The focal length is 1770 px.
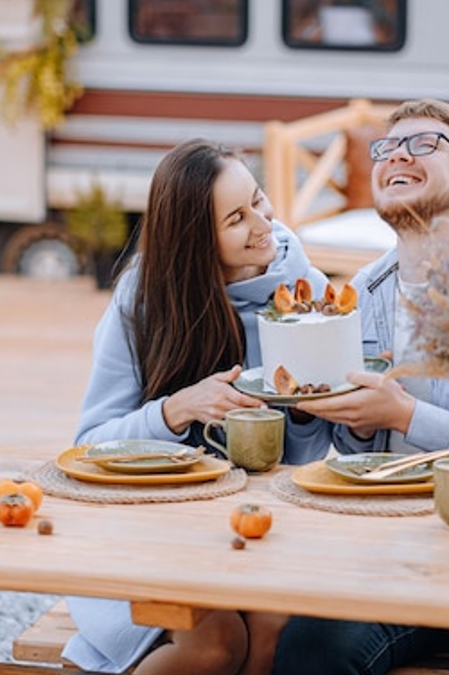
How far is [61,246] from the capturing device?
870 centimetres

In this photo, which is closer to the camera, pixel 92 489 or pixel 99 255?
pixel 92 489

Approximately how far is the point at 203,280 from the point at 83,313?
5.04 metres

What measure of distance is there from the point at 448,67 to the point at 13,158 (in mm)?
2148

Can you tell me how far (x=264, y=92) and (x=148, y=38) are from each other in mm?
644

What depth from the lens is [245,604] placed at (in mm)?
2104

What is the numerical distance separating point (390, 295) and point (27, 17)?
581cm

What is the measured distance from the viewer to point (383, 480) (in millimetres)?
2490

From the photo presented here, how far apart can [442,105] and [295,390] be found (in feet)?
2.00

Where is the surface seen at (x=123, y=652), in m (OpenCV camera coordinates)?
(-0.15, 0.47, 2.65)

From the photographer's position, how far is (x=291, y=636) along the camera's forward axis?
2.62 m

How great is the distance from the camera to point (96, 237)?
841 cm

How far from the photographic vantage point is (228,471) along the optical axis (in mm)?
2617

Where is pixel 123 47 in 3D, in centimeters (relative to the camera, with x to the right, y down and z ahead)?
(-49, -141, 856)

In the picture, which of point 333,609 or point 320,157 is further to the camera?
point 320,157

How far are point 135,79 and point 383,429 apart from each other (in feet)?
19.6

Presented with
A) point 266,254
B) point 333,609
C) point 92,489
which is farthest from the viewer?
point 266,254

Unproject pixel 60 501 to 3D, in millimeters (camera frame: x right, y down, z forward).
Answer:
(-230, 230, 2494)

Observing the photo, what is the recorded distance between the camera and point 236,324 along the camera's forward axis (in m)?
2.96

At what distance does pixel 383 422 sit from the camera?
8.66 ft

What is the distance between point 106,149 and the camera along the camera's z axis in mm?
8643

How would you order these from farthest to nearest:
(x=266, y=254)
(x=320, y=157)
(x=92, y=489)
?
(x=320, y=157) → (x=266, y=254) → (x=92, y=489)

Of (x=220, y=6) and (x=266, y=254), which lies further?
(x=220, y=6)
